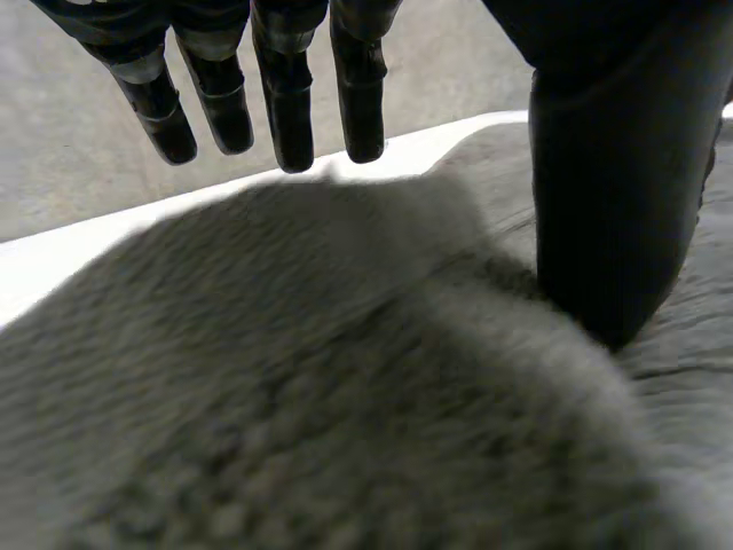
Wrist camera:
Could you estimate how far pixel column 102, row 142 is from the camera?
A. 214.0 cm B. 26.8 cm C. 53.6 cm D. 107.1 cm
C
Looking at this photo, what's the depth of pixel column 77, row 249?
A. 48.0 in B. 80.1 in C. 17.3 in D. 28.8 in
C
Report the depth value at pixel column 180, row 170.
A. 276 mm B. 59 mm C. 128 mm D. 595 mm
D
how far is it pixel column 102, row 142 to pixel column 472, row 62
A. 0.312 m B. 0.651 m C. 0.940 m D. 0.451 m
B
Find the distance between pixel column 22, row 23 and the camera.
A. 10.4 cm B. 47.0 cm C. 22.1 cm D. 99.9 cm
B
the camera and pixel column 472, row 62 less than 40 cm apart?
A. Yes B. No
B
